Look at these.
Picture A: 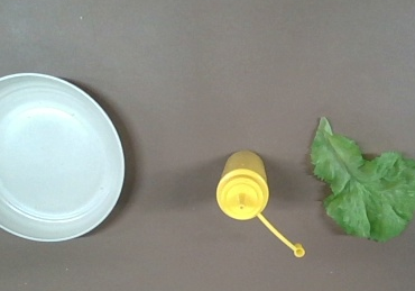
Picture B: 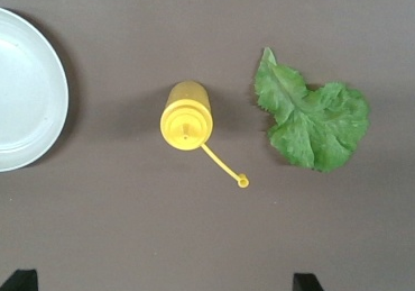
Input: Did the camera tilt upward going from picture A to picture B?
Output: no
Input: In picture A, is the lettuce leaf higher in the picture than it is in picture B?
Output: no
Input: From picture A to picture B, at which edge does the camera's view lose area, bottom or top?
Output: top
